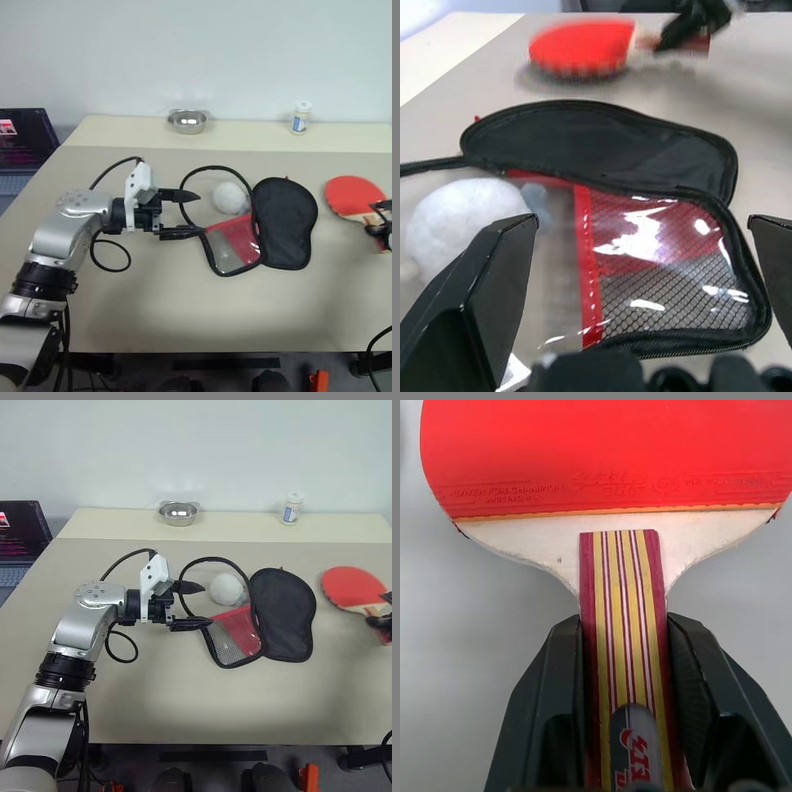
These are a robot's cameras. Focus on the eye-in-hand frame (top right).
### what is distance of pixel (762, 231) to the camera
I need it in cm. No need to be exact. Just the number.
9

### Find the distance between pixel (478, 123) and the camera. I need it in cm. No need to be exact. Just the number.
36

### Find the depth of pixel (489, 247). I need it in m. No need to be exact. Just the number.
0.07

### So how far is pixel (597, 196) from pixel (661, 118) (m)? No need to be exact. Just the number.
0.16

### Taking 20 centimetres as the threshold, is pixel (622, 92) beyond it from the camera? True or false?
True.

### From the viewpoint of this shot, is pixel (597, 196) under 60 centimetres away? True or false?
True.

